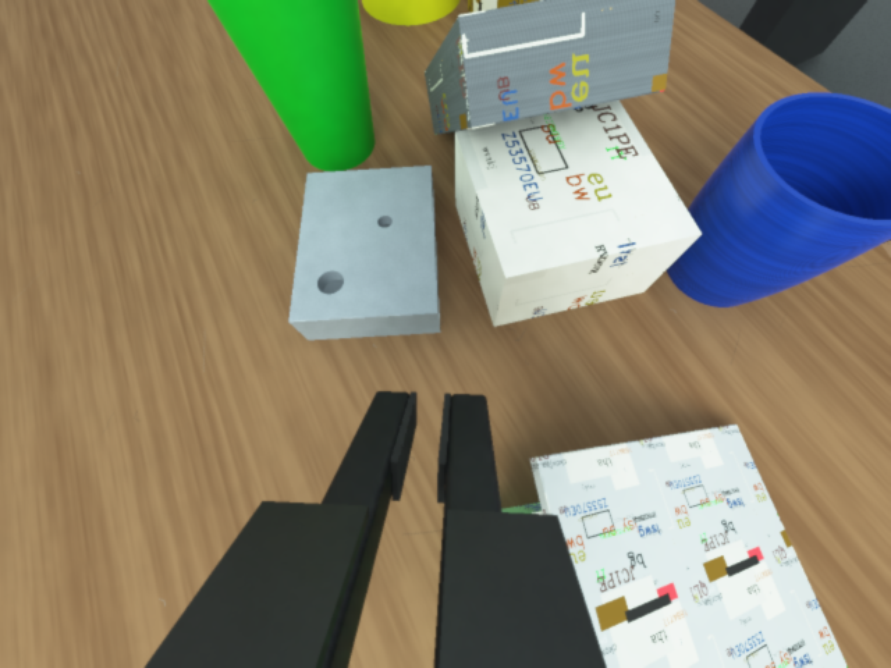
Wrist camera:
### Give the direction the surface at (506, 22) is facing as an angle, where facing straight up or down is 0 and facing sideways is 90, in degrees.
51

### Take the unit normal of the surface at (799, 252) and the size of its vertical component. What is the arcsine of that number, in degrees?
1

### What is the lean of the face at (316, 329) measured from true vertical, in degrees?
0

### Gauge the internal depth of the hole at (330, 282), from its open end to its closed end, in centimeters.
1

